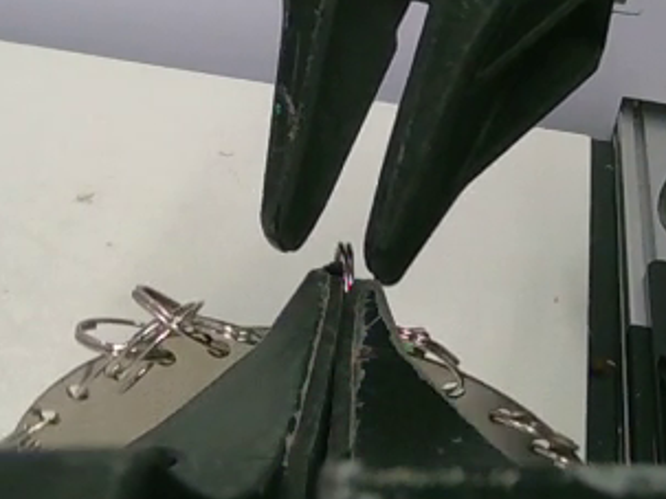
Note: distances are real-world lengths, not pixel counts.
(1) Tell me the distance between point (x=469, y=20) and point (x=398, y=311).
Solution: 0.354m or so.
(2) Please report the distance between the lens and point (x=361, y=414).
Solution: It's roughly 0.088m from the lens.
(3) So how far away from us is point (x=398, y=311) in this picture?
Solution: I'd estimate 0.485m.
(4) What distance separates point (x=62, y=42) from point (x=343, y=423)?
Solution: It comes to 0.745m.
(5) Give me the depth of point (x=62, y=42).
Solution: 0.763m.
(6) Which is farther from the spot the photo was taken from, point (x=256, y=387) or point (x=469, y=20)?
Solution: Looks like point (x=469, y=20).
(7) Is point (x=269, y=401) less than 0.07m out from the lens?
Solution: no
